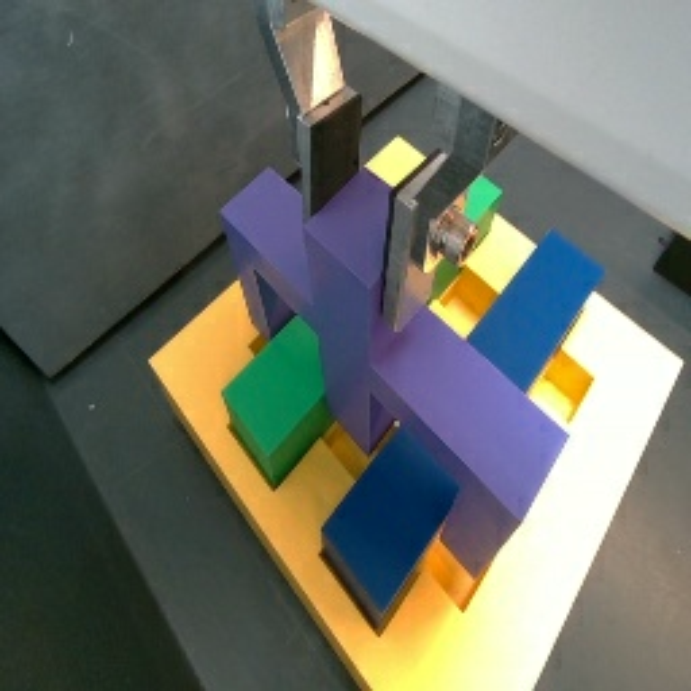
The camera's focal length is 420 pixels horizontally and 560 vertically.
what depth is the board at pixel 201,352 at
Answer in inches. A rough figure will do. Roughly 10 inches
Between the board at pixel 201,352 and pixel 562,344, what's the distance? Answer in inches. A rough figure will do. Roughly 9 inches
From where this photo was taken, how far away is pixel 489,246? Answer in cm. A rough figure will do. Roughly 29 centimetres
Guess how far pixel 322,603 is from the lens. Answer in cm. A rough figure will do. Roughly 20 centimetres
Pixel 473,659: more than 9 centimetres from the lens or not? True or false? True
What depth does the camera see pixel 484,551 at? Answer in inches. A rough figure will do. Roughly 7 inches
